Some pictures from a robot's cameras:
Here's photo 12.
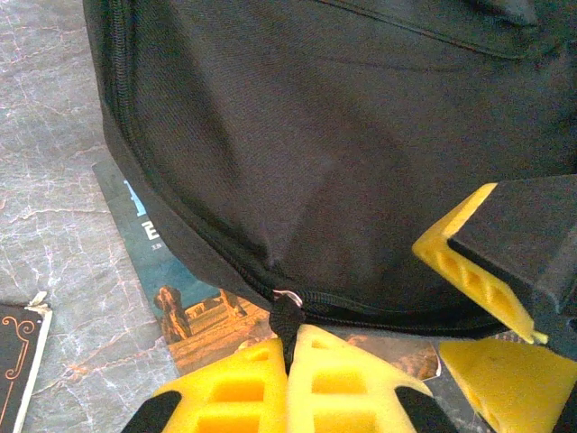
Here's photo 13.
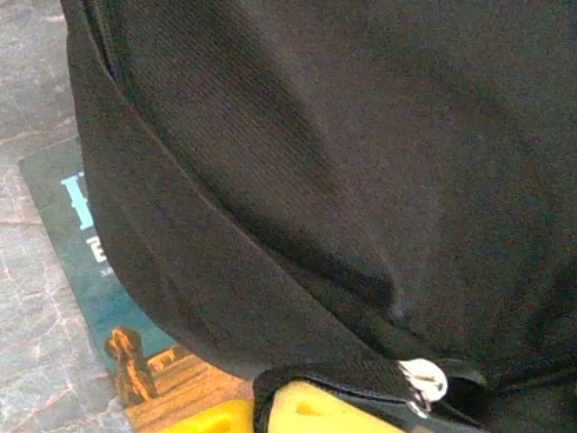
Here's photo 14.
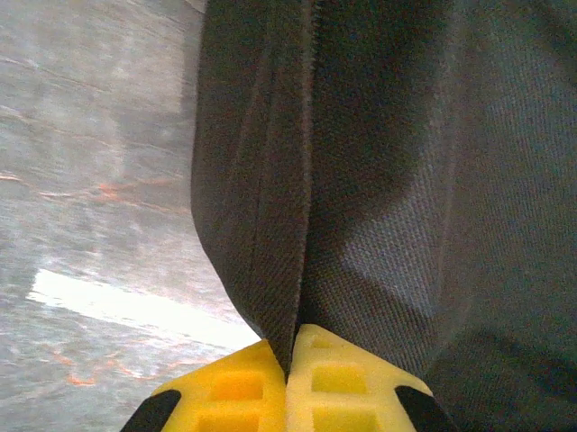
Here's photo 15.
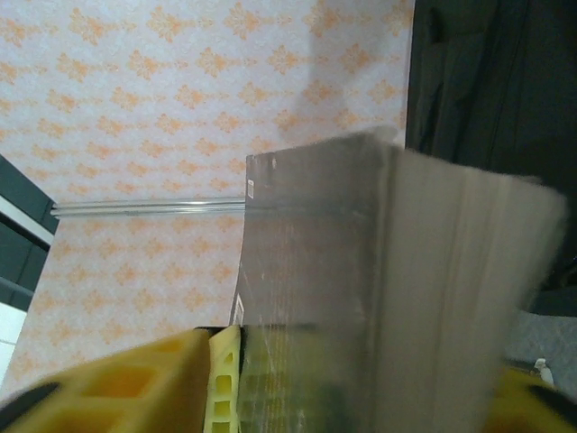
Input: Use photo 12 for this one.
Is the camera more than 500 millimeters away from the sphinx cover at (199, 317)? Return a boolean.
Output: False
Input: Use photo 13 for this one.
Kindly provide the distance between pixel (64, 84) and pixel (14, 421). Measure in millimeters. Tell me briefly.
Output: Roughly 159 millimeters.
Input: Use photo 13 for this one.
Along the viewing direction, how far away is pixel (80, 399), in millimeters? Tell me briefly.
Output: I'd say 243 millimeters.
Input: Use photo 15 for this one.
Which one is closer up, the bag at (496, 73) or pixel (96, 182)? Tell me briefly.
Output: the bag at (496, 73)
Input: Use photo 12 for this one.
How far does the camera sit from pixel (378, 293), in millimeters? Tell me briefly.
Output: Estimated at 225 millimeters.
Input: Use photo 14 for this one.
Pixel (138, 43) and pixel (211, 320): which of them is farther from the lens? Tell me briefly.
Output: It would be pixel (211, 320).
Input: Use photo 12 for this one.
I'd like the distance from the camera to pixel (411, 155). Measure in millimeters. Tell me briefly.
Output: 240 millimeters or so.
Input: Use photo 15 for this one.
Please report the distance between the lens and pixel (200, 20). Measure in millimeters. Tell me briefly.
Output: It's 543 millimeters away.
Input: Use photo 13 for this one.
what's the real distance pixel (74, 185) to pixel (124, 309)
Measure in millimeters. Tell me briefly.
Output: The distance is about 64 millimeters.
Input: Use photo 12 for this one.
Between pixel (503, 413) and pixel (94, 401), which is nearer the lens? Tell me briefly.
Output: Pixel (503, 413) is nearer.
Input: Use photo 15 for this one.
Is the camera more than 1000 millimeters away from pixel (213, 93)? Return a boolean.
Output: False
